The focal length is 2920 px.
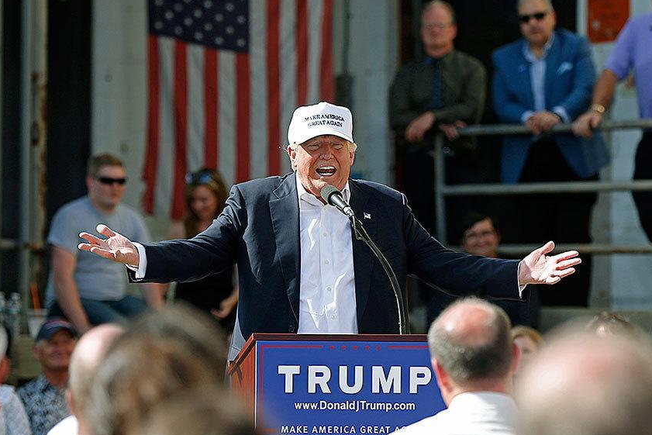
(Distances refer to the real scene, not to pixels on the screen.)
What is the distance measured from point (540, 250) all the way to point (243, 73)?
1110 centimetres

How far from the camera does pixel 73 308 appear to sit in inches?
655

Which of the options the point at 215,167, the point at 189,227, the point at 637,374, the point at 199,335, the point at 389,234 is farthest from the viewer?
the point at 215,167

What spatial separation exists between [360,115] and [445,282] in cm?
1121

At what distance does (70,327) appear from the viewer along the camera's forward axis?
15413 mm

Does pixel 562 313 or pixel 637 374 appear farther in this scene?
pixel 562 313

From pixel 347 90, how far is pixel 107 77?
1.93 metres

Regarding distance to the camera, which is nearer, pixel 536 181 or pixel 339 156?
pixel 339 156

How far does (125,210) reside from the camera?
1739cm

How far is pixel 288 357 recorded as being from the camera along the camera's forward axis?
857 centimetres

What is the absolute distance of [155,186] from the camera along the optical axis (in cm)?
2014

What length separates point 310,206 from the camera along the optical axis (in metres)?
10.5

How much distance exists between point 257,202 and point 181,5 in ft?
32.8

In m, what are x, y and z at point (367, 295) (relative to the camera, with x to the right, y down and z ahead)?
(0.14, 0.27, 10.24)

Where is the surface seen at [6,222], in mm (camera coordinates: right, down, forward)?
(-2175, 37, 19949)

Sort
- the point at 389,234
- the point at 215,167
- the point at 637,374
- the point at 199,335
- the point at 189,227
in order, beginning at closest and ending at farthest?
the point at 637,374 < the point at 199,335 < the point at 389,234 < the point at 189,227 < the point at 215,167

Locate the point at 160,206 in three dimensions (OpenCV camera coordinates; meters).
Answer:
(-1.14, -0.07, 20.14)

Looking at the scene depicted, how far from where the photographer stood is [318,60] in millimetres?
20899

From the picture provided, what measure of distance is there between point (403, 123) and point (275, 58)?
10.6ft

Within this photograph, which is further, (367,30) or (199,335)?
(367,30)

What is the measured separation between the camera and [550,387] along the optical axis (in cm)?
329

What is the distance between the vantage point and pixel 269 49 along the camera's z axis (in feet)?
68.2

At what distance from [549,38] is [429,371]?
862 centimetres
